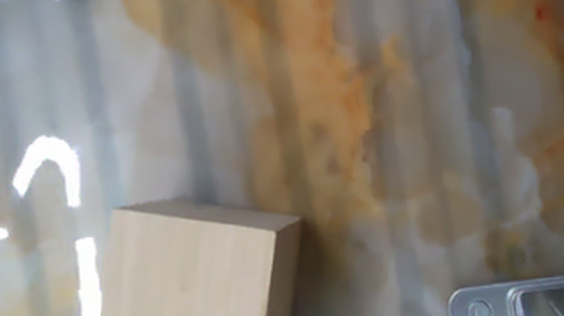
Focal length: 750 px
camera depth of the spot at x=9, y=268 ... 0.341 m.
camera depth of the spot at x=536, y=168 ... 0.303 m.
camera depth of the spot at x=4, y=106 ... 0.342 m.
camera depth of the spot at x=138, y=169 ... 0.332 m.
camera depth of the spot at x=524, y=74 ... 0.304 m.
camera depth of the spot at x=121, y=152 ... 0.334 m.
